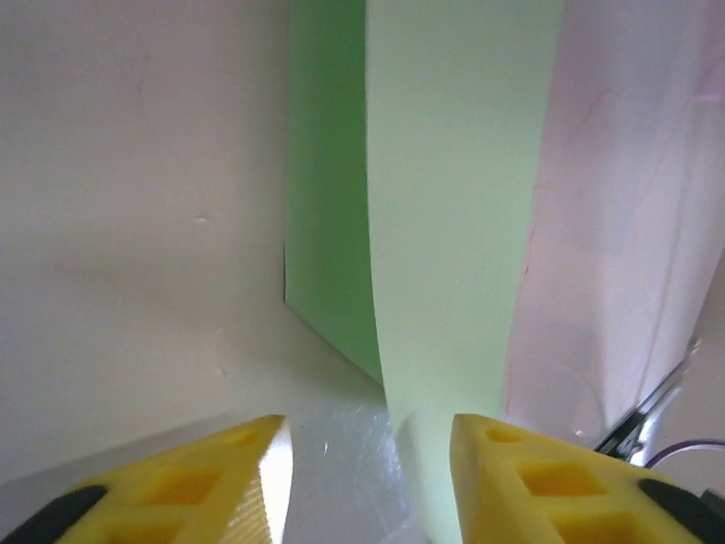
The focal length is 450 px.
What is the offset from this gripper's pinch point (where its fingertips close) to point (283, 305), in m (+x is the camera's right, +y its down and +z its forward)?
(-0.021, -0.027, 0.014)

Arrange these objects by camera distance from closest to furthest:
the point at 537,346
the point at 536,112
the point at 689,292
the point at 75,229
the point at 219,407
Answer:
the point at 75,229, the point at 219,407, the point at 536,112, the point at 537,346, the point at 689,292

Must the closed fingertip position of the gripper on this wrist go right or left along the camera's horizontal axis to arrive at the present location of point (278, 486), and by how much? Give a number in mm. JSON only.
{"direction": "left", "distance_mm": 17}

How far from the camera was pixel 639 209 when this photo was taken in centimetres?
25.9

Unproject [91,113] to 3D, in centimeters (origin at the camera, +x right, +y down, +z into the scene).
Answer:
(-4.3, -2.5, 7.0)

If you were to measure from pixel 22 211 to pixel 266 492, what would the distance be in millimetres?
59

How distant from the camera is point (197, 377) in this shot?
98 mm

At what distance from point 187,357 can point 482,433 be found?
2.43 inches

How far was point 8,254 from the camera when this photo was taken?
6.9 cm

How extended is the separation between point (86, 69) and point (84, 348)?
47 millimetres

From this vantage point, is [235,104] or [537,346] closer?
[235,104]

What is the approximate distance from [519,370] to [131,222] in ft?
0.612

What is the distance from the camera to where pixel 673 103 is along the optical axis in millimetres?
241

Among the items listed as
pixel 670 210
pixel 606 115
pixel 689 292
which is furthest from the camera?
pixel 689 292

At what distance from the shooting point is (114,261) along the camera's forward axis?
0.079 meters

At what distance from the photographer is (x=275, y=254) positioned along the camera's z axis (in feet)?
0.333

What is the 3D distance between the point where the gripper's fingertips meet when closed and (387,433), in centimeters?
6.6

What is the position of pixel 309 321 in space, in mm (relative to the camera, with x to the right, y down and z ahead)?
(-14, 13, 114)

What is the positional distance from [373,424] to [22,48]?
12.9cm

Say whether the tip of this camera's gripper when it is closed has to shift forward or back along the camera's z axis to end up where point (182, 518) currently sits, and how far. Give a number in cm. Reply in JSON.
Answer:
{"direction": "back", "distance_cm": 3.5}

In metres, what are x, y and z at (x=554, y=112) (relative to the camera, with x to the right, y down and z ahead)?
(0.070, -0.058, 0.161)

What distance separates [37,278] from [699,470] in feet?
2.580

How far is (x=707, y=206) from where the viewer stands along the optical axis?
37.3 centimetres

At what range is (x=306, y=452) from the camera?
130 mm

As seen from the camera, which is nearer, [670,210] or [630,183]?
[630,183]

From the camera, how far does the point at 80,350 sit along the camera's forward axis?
80 millimetres

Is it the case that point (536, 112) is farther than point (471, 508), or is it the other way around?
point (536, 112)
